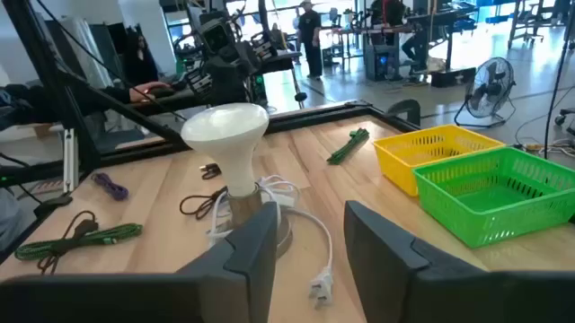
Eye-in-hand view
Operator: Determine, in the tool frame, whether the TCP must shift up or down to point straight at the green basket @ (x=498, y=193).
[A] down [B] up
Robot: [A] down
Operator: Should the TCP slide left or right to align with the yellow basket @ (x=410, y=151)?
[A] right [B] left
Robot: [A] right
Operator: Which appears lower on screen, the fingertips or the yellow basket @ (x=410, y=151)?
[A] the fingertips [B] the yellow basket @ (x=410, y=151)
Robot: [A] the fingertips
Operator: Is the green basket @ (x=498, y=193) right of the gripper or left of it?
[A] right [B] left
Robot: [A] right
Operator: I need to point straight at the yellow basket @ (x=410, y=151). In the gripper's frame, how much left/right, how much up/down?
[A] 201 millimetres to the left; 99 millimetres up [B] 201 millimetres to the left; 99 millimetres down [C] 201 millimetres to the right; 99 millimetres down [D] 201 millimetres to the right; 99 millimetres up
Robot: [C] 201 millimetres to the right; 99 millimetres down
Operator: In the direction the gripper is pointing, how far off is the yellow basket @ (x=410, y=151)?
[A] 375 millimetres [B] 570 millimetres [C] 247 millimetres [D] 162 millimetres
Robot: [A] 375 millimetres
